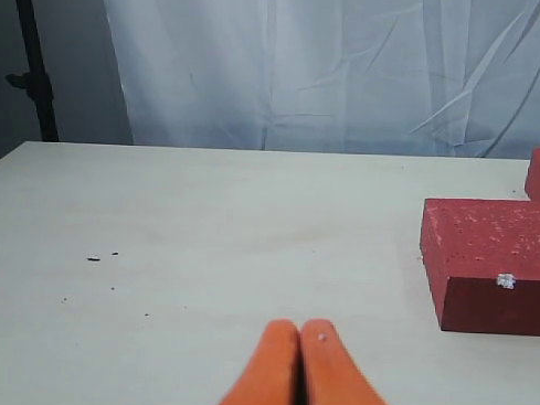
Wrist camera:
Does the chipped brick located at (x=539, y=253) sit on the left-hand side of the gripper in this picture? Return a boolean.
False

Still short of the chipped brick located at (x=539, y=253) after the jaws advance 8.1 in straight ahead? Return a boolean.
True

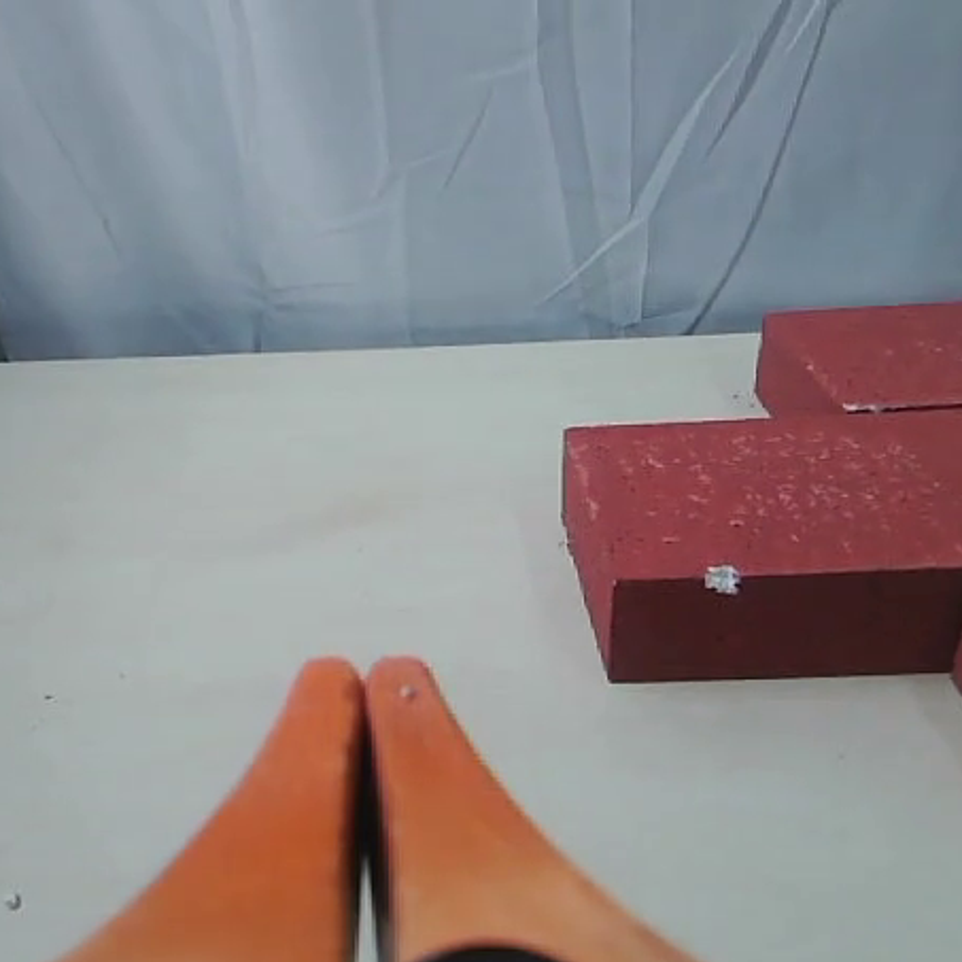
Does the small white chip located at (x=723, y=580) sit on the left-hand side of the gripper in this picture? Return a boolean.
False

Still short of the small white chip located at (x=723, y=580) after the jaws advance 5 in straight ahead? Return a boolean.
True

